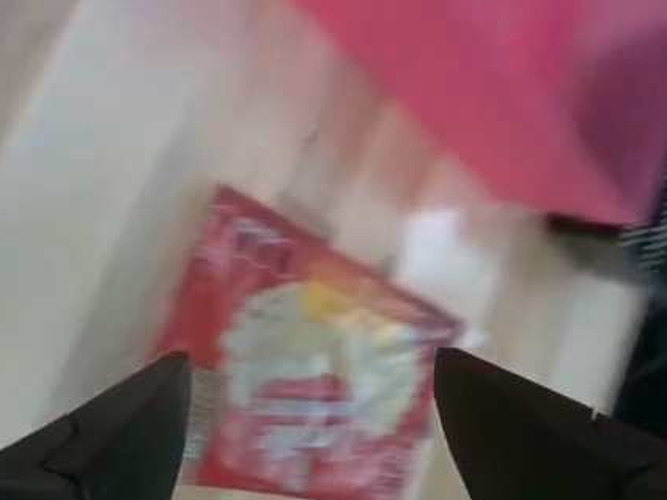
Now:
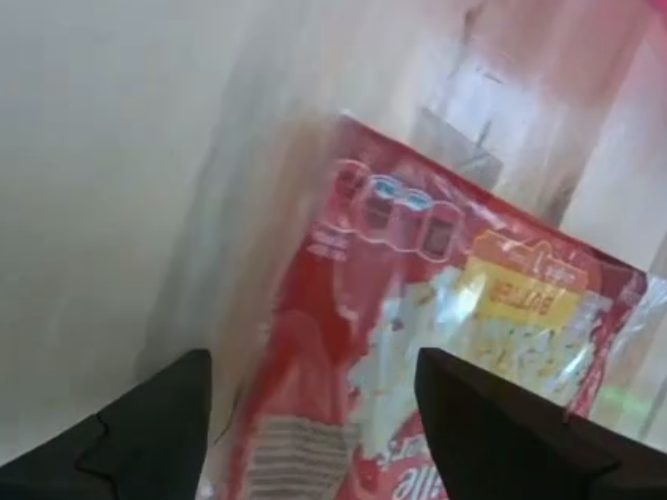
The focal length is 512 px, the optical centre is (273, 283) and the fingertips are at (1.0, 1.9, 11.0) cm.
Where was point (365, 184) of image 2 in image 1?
[235, 221]
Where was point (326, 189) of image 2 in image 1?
[209, 220]
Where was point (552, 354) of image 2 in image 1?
[382, 360]
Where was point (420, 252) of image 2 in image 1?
[272, 268]
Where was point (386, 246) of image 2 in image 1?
[248, 260]
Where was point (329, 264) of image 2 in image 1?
[208, 267]
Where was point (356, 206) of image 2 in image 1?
[226, 230]
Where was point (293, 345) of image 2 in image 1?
[183, 315]
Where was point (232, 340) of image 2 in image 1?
[145, 310]
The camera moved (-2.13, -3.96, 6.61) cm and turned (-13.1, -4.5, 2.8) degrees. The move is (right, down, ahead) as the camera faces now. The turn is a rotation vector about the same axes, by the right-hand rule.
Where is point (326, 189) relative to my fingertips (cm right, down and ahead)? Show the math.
In image 1: (209, 220)
Lens distortion: small
With the camera's turn undone = (209, 220) rotated by (13.1, 4.5, -2.8) degrees = (241, 99)
Disparity in y = 99 - 189 = -90 px
Pixels from centre = 99 - 283 = -184 px
Depth = (focal length * move down - pixels from centre * move ahead) / disparity = (512 * (-3.96) - (-184) * 6.61) / (-90) = (-2027.52 - (-1216.24)) / (-90) = -811.28 / (-90) = 9.0 cm
Right of the camera = (x - centre x) * depth / focal length = (326 - 273) * 9.0 / 512 = 0.9 cm
Down from the camera = (y - centre y) * depth / focal length = (189 - 283) * 9.0 / 512 = -1.7 cm
Offset = (right, down, depth) - fingertips = (0.9, -1.7, 9.0) - (1.0, 1.9, 11.0) = (-0.1, -3.6, -2.0) cm
Is that point where the fingertips would close? no
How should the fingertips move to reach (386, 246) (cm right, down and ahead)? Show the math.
In image 1: (248, 260)
Lens distortion: small
With the camera's turn undone = (248, 260) rotated by (13.1, 4.5, -2.8) degrees = (284, 140)
Disparity in y = 140 - 246 = -106 px
Pixels from centre = 140 - 283 = -143 px
Depth = (focal length * move down - pixels from centre * move ahead) / disparity = (512 * (-3.96) - (-143) * 6.61) / (-106) = (-2027.52 - (-945.23)) / (-106) = -1082.29 / (-106) = 10.2 cm
Right of the camera = (x - centre x) * depth / focal length = (386 - 273) * 10.2 / 512 = 2.3 cm
Down from the camera = (y - centre y) * depth / focal length = (246 - 283) * 10.2 / 512 = -0.7 cm
Offset = (right, down, depth) - fingertips = (2.3, -0.7, 10.2) - (1.0, 1.9, 11.0) = (1.3, -2.6, -0.8) cm
Is that point where the fingertips would close? no
